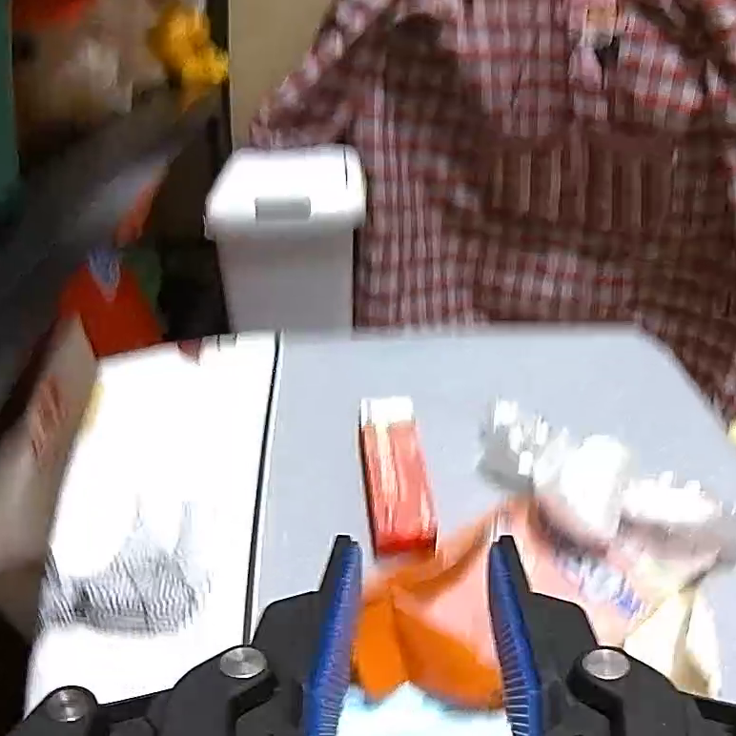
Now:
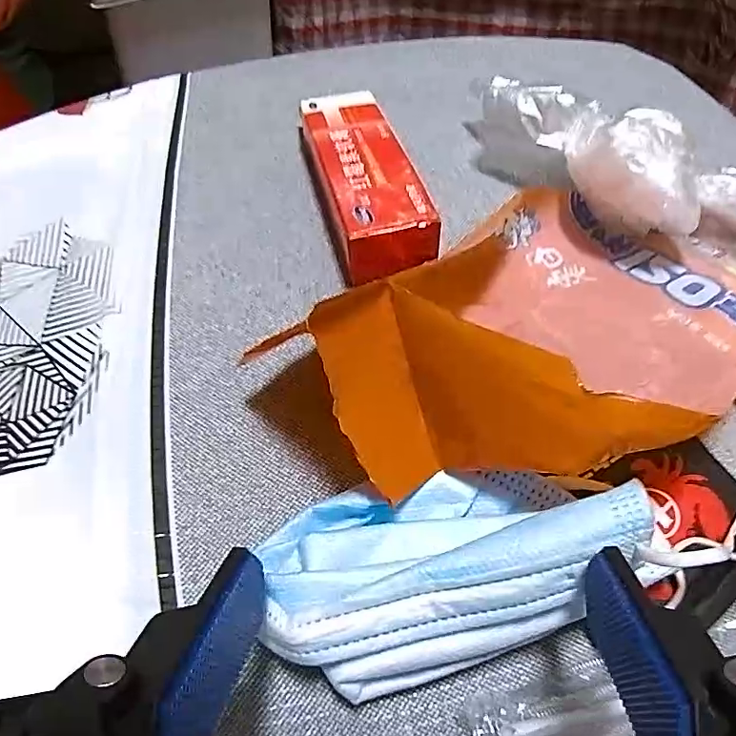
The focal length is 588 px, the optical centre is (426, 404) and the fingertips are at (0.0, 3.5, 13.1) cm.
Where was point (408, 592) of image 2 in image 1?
out of view
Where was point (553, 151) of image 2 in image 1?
[525, 477]
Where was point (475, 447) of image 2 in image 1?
[422, 684]
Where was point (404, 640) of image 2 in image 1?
out of view
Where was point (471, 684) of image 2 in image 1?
out of view
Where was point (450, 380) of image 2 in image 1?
[411, 650]
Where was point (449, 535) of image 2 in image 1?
[404, 726]
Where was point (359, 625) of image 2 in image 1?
out of view
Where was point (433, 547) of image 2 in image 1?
[394, 730]
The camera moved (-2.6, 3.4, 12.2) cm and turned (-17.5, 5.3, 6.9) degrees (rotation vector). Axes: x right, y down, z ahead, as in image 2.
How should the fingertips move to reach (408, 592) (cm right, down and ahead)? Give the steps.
Match in image 1: out of view, so can't triangulate
Depth ~ 12.4 cm
Right of the camera = (x - centre x) * depth / focal length = (408 - 426) * 12.4 / 588 = -0.4 cm
Down from the camera = (y - centre y) * depth / focal length = (592 - 404) * 12.4 / 588 = 4.0 cm
From the fingertips = (right, down, depth) - fingertips = (-0.4, 4.0, 12.4) - (0.0, 3.5, 13.1) = (-0.4, 0.5, -0.7) cm
Between the fingers? yes
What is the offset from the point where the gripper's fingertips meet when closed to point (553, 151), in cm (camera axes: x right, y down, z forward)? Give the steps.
Match in image 1: (525, 477)
Lens distortion: too large to triangulate
Depth ~ 21.4 cm
Right of the camera ~ 5.0 cm
Down from the camera ~ -10.1 cm
From the fingertips = (right, down, depth) - fingertips = (5.0, -10.1, 21.4) - (0.0, 3.5, 13.1) = (5.0, -13.6, 8.3) cm
Between the fingers? no
